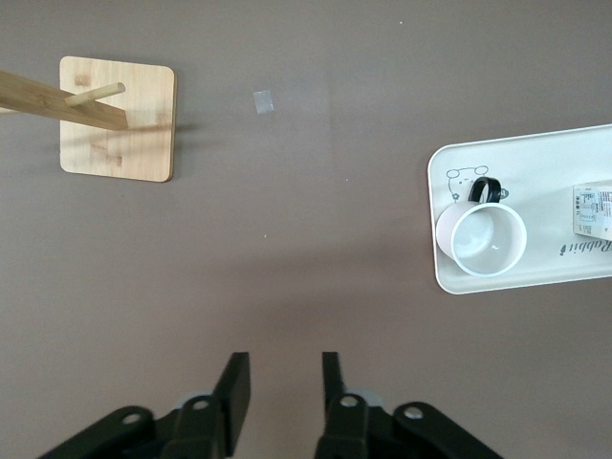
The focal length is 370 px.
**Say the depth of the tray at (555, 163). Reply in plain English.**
Roughly 524 mm.

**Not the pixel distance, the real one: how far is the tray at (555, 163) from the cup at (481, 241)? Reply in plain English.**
It comes to 150 mm.

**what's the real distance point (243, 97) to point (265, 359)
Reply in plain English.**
That's roughly 390 mm.

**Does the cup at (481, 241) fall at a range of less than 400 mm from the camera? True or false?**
False

